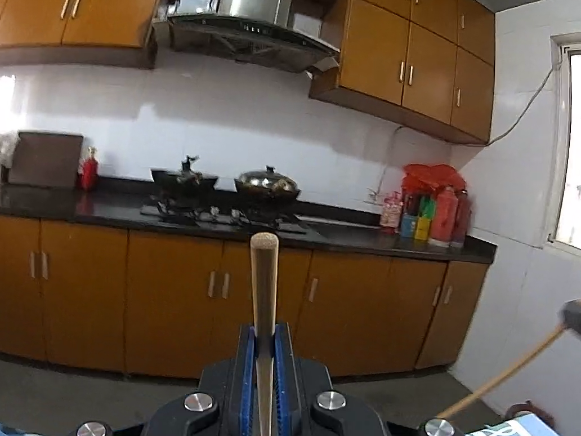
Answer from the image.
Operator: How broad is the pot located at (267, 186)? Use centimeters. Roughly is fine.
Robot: Roughly 16 cm.
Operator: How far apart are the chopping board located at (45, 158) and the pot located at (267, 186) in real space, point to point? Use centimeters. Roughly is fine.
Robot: Roughly 118 cm.
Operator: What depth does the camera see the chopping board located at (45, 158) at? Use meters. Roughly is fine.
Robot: Roughly 1.53 m.
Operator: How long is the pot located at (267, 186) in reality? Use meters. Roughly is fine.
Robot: Roughly 0.26 m.
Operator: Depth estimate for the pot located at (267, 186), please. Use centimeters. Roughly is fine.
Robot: Roughly 154 cm.
